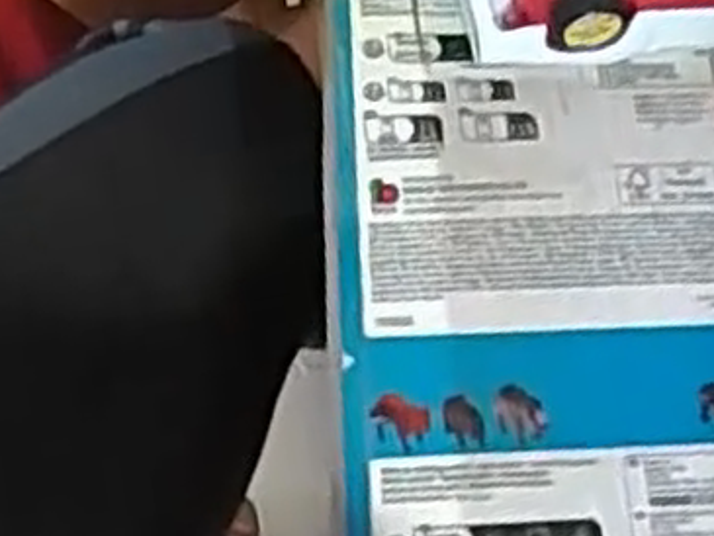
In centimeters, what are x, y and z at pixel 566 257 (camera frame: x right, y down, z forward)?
(5.7, -0.3, 38.8)

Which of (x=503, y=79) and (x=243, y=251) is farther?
(x=243, y=251)

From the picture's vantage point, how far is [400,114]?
0.403 m

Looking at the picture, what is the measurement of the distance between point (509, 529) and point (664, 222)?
0.096 meters

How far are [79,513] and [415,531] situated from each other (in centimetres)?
19.2

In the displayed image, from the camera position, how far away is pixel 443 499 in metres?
0.364

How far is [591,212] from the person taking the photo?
0.392 meters

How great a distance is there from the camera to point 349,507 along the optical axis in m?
0.364

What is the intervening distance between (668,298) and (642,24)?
7.4 centimetres

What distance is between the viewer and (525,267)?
1.272 ft

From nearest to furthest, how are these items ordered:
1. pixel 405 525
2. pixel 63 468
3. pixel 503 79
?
pixel 405 525, pixel 503 79, pixel 63 468

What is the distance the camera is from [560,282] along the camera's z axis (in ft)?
1.266

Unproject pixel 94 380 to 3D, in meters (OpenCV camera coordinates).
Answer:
(-0.094, 0.041, 0.530)

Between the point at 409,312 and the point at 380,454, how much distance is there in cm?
3.9

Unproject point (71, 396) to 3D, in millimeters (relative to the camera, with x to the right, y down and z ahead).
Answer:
(-102, 46, 527)

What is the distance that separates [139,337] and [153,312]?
0.011 metres

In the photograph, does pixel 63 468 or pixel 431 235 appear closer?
pixel 431 235

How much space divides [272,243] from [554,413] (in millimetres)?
206

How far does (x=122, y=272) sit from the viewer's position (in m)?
0.545

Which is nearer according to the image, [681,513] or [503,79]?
[681,513]

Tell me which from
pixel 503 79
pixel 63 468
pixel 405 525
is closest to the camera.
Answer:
pixel 405 525

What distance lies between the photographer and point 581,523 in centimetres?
36.3

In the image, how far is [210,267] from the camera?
0.552 meters
